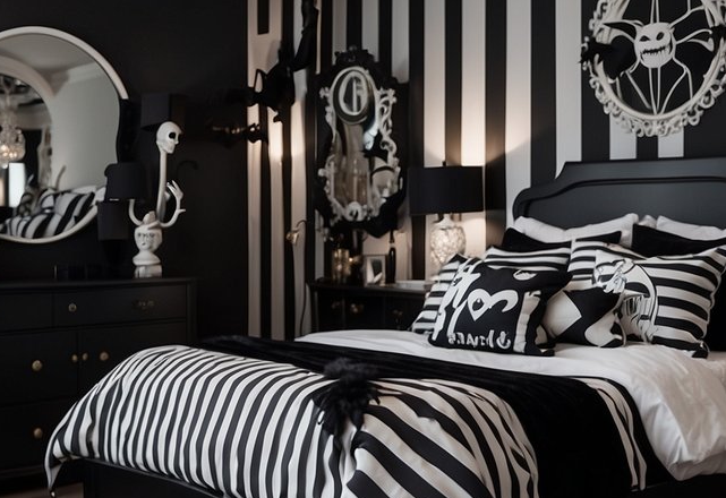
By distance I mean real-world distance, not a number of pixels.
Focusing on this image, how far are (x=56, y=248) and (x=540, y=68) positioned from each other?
2496 millimetres

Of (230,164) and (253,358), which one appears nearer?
(253,358)

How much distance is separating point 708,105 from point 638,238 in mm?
703

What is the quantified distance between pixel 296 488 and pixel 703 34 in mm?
2960

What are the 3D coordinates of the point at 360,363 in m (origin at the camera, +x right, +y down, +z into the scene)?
(-0.01, 0.32, 3.07)

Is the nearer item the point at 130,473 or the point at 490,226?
the point at 130,473

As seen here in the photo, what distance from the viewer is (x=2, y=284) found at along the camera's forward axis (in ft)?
14.9

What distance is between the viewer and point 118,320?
194 inches

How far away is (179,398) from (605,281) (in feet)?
5.68

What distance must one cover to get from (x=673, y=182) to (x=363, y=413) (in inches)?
98.7

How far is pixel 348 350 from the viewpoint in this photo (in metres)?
4.01

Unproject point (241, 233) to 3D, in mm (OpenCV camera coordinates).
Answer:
(-673, -84, 6031)

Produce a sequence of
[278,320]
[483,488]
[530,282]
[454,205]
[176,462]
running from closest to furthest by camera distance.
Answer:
[483,488]
[176,462]
[530,282]
[454,205]
[278,320]

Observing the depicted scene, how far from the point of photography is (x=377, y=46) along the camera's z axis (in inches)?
239

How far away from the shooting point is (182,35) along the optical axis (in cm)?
571

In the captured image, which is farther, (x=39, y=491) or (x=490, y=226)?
(x=490, y=226)

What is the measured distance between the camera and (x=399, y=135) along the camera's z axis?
19.3 ft

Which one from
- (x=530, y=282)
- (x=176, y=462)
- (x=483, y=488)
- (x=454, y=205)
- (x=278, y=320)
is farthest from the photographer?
(x=278, y=320)

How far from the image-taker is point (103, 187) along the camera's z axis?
5325 mm

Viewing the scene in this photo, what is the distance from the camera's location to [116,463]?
368 centimetres

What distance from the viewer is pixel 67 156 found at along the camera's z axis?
5163mm

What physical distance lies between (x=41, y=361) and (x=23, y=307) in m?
0.25

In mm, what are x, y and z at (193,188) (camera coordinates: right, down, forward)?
(-907, -322, 5798)
